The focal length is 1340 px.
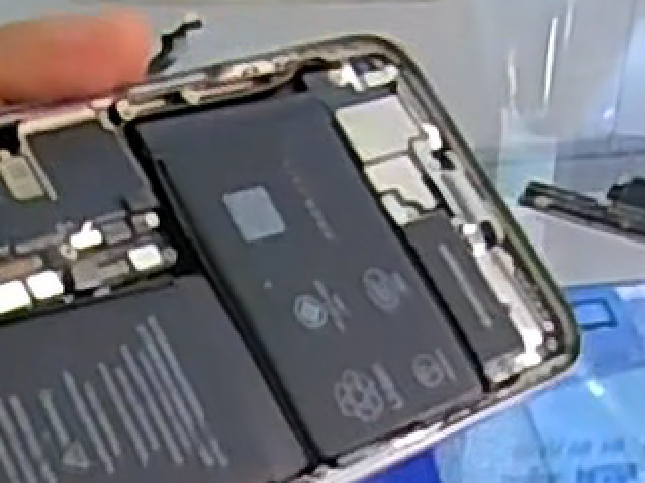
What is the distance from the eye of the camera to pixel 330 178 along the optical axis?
0.220 m

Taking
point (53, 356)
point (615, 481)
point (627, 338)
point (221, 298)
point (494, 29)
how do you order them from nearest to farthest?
point (53, 356), point (221, 298), point (494, 29), point (615, 481), point (627, 338)

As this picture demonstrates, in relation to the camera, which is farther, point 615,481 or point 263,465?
point 615,481

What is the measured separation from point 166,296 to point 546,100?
0.408m

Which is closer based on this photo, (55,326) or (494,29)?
(55,326)

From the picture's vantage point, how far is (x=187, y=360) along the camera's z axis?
0.188 m

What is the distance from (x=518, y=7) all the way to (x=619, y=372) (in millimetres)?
253

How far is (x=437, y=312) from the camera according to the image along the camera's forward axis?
0.709 ft

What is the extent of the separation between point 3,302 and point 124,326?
0.057ft

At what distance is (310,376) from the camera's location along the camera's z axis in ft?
0.647

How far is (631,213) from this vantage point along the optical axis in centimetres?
39.5

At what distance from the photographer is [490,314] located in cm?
22.4

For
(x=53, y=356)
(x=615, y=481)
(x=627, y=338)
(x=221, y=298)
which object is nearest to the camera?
(x=53, y=356)

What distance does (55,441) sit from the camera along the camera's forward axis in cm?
16.9

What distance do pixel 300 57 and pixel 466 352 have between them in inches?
2.29

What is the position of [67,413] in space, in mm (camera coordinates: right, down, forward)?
(-33, 22, 172)

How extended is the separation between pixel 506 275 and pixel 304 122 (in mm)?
43

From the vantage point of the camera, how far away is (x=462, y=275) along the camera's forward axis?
0.225m

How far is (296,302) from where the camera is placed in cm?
20.3

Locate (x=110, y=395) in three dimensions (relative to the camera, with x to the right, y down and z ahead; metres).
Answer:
(-0.028, 0.021, 0.177)

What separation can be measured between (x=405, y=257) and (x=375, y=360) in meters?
0.022

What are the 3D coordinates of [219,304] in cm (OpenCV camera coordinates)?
(-1.5, 0.9, 19.6)
